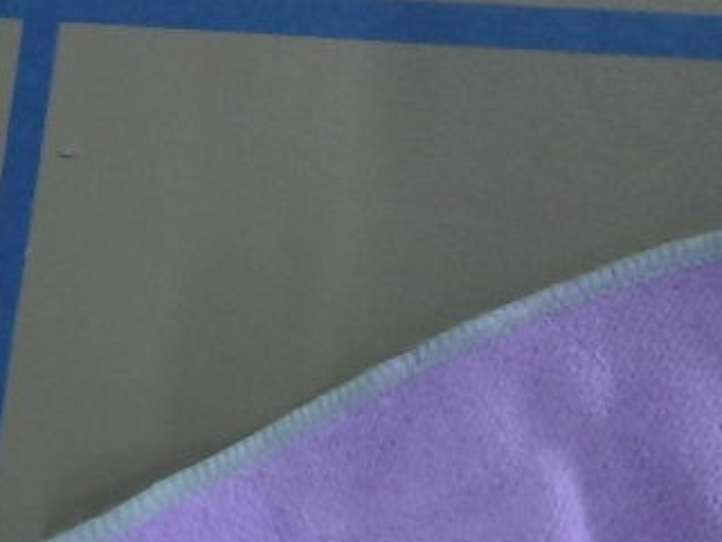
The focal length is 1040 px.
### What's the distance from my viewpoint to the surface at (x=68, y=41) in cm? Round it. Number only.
26

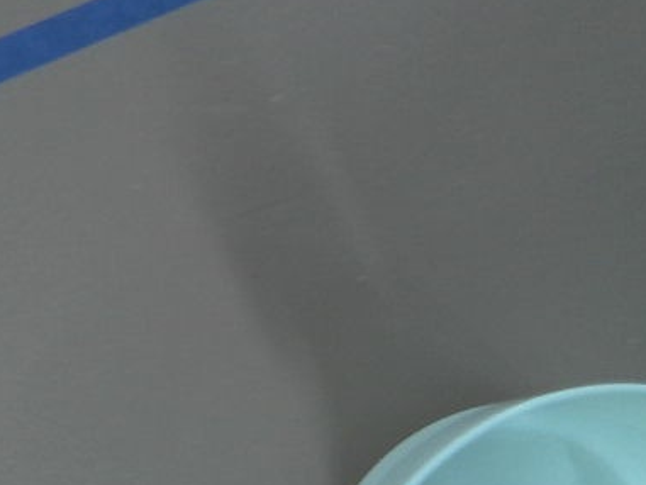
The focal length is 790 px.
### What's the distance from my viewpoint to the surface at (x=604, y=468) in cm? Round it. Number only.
20

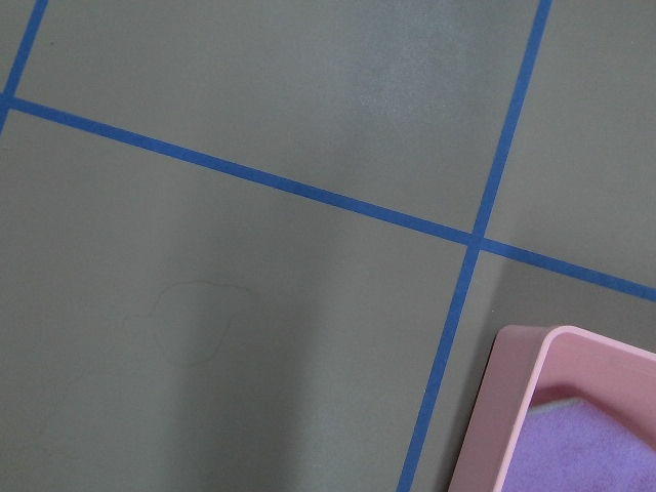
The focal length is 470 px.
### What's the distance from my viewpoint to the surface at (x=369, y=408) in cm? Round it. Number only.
37

